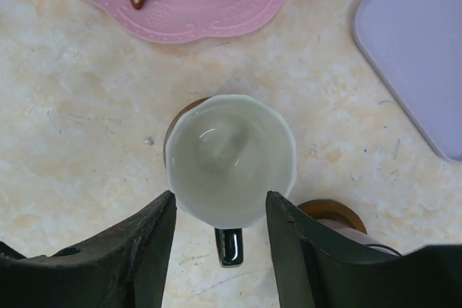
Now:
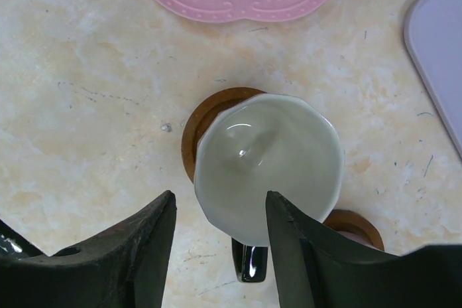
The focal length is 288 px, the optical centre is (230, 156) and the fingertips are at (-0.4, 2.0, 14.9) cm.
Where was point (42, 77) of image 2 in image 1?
[33, 108]
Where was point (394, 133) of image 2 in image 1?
[359, 122]
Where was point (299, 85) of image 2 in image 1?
[265, 89]
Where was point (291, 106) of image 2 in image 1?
[246, 105]
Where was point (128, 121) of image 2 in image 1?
[114, 139]
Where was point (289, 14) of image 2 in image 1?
[246, 28]
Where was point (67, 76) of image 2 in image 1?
[55, 105]
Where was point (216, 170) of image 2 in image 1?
[196, 173]
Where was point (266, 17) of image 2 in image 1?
[226, 33]
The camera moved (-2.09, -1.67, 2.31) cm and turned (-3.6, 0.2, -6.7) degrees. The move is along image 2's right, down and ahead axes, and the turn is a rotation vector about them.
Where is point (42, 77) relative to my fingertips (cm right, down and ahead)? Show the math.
In image 1: (33, 108)
Lens distortion: small, but the point shifts too little to triangulate reliably
Depth by eye ≈ 24.0 cm
Right of the camera ≈ -15.9 cm
Down from the camera ≈ -6.6 cm
Offset = (right, down, depth) − fingertips = (-15.9, -6.6, 24.0) − (-0.4, 2.0, 14.9) = (-15.5, -8.6, 9.1) cm
If I closed now, would that point be between the fingertips? no
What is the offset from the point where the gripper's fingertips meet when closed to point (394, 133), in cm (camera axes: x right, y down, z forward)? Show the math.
In image 1: (359, 122)
Lens distortion: small
Corrected for the turn = (359, 122) rotated by (3.6, -0.2, 6.7) degrees = (363, 119)
Disparity in x = 363 − 394 = -31 px
Pixels from centre = 363 − 230 = 133 px
Depth = (focal length × move right − pixels from centre × move ahead) / disparity = (288 × (-2.09) − 133 × 2.31) / (-31) = (-601.92 − 307.23) / (-31) = -909.15 / (-31) = 29.3 cm
Right of the camera ≈ 16.9 cm
Down from the camera ≈ -2.4 cm
Offset = (right, down, depth) − fingertips = (16.9, -2.4, 29.3) − (-0.4, 2.0, 14.9) = (17.3, -4.4, 14.4) cm
If I closed now, would that point be between the fingertips? no
